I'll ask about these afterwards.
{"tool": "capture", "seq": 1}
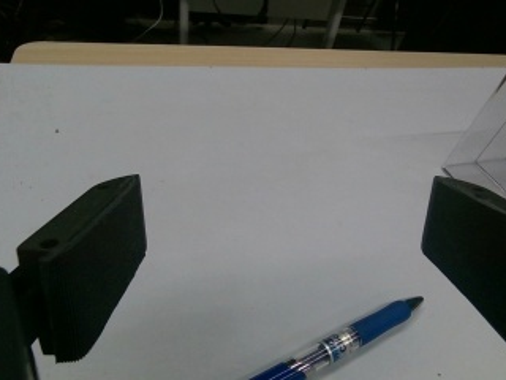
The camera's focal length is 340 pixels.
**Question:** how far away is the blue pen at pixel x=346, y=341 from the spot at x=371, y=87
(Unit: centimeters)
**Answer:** Approx. 31.3 centimeters.

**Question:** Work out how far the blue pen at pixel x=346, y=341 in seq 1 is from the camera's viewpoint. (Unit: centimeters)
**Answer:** Approx. 17.4 centimeters.

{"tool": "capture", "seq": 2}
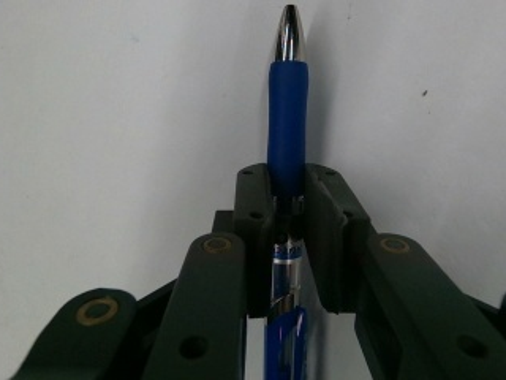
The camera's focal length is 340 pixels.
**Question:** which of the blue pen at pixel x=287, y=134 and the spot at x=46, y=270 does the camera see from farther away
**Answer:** The spot at x=46, y=270.

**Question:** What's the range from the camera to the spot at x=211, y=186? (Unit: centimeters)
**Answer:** Approx. 12.8 centimeters.

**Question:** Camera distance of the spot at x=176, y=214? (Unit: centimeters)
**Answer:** Approx. 13.4 centimeters.

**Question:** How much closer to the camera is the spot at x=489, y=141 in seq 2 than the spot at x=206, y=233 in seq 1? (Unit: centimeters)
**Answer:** 12.7 centimeters.

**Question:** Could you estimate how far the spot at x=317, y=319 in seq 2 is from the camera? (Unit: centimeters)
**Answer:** Approx. 11.8 centimeters.

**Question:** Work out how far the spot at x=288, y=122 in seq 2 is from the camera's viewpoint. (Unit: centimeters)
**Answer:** Approx. 9.0 centimeters.

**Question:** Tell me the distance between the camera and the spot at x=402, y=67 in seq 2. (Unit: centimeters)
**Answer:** Approx. 10.1 centimeters.

